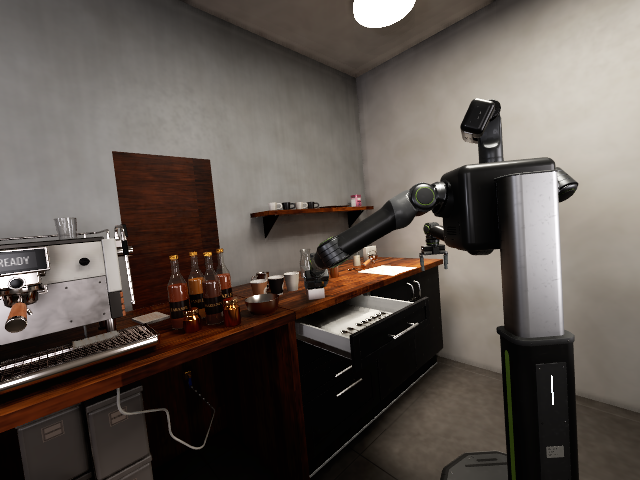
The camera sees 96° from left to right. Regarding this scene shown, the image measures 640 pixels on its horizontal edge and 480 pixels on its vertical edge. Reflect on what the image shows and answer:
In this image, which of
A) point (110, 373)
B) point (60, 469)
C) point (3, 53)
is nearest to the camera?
point (110, 373)

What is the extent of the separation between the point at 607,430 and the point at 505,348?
1488mm

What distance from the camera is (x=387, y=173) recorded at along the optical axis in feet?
8.973

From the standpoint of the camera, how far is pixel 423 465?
146.0 cm

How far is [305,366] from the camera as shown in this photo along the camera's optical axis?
1.355 m

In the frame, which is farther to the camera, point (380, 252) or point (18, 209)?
point (380, 252)

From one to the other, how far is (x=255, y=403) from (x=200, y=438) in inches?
21.67

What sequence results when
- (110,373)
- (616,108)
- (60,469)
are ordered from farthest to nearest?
(616,108) → (60,469) → (110,373)

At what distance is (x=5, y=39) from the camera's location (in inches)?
48.89

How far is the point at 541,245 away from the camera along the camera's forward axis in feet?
2.491

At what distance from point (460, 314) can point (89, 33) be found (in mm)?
3011

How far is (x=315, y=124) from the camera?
8.174ft

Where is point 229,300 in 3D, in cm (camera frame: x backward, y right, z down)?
(-113.3, -35.9, 24.0)

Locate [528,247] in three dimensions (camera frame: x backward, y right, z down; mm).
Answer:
(-761, 555, 20)

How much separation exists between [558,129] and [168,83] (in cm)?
241.8

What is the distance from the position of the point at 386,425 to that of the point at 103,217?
199.8 cm

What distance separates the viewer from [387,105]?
104.65 inches

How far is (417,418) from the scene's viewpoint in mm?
1799

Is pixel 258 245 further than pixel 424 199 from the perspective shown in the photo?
Yes

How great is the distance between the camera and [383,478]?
1408 millimetres

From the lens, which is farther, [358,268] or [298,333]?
[358,268]

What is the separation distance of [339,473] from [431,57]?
292.8 centimetres

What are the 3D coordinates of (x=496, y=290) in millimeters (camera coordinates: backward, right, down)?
(-2162, 1336, 382)
